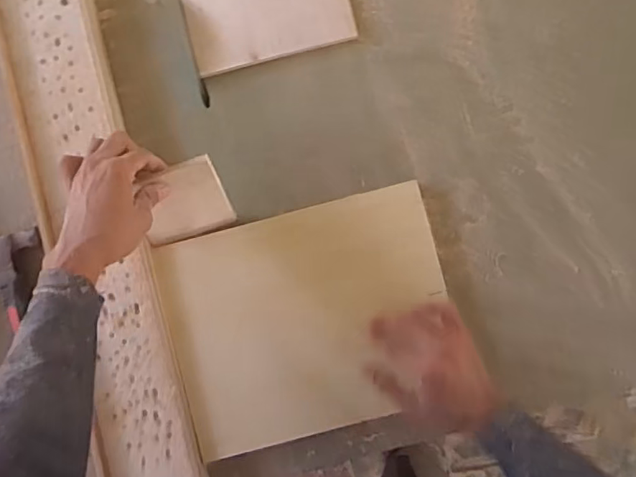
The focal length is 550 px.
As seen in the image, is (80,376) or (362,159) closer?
(80,376)

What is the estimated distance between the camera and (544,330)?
0.641 meters

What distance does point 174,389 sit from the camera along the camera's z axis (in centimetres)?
61.2

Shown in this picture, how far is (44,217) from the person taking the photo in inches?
24.21

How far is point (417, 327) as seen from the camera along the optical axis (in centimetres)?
56.2

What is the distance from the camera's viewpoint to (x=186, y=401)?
0.613m

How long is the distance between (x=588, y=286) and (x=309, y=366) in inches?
13.16

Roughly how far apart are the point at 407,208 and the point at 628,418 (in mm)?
1109

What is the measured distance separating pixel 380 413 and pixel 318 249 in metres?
0.192

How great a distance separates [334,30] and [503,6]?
0.197 m

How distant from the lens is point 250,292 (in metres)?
0.628

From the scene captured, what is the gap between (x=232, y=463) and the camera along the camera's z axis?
635 mm

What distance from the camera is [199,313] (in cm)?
62.3

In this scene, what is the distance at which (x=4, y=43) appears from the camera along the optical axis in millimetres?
618

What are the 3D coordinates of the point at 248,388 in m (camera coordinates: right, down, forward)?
(-0.079, 0.171, 0.624)

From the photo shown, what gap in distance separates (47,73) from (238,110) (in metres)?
0.220

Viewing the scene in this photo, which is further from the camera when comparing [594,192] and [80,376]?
[594,192]

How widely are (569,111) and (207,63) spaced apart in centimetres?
42.1

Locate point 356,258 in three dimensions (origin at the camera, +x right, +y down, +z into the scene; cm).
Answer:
(4.3, 2.3, 62.1)

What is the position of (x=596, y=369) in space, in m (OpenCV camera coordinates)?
(0.322, 0.152, 0.648)
